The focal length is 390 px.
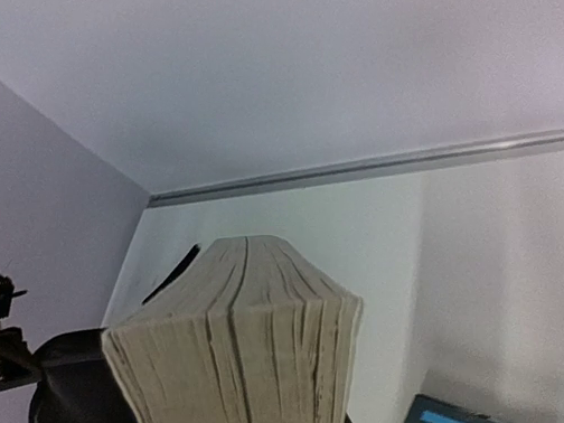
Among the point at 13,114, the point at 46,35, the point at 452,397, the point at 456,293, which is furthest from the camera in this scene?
the point at 13,114

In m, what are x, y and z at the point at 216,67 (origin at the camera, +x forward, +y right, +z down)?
(0.521, -0.093, -0.206)

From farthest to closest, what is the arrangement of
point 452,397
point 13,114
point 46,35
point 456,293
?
point 13,114
point 46,35
point 456,293
point 452,397

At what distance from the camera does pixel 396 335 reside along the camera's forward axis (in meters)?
0.452

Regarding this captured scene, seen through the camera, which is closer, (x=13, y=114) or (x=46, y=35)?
(x=46, y=35)

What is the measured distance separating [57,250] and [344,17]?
751mm

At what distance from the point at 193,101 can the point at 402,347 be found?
48.1cm

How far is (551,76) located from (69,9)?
0.673 metres

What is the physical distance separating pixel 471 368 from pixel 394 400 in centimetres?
9.8

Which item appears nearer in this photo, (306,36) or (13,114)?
(306,36)

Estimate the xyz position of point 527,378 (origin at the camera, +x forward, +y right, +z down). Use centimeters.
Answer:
(33.7, 26.9, 18.5)

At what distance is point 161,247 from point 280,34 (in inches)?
21.35

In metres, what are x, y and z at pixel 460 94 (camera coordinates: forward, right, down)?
(0.459, 0.239, -0.152)

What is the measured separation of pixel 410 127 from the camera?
540mm

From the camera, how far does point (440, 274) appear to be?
459 mm

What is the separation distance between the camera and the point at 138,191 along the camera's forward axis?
97.0 cm

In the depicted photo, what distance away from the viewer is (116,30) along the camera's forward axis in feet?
1.588

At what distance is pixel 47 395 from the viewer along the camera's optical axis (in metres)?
0.362

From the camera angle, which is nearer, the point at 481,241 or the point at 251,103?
the point at 481,241

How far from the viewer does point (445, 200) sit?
1.651 ft

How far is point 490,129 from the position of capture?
49.7 cm

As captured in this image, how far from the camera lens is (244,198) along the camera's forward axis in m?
0.739

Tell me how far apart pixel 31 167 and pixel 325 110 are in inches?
25.35
